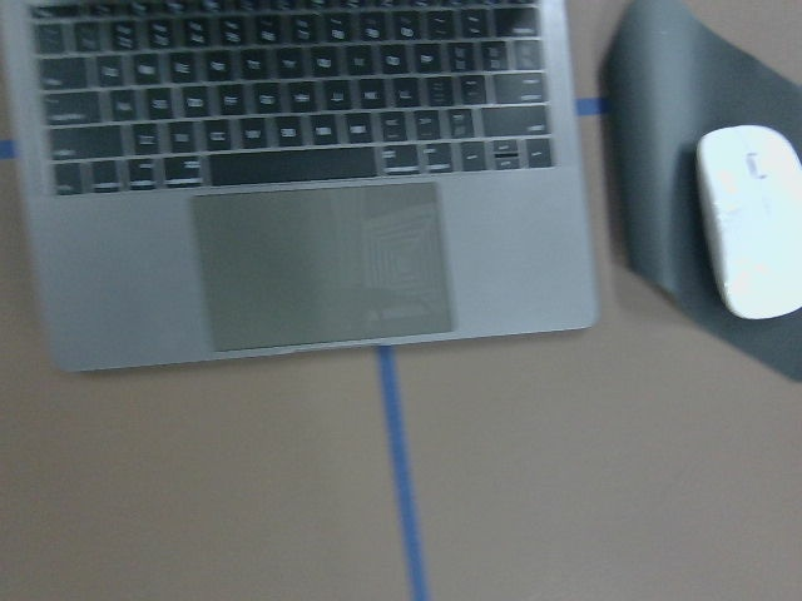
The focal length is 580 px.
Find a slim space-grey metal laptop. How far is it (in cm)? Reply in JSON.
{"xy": [260, 175], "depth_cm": 32.4}
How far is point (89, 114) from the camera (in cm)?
31.6
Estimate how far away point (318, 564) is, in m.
0.34
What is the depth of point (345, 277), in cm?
33.0
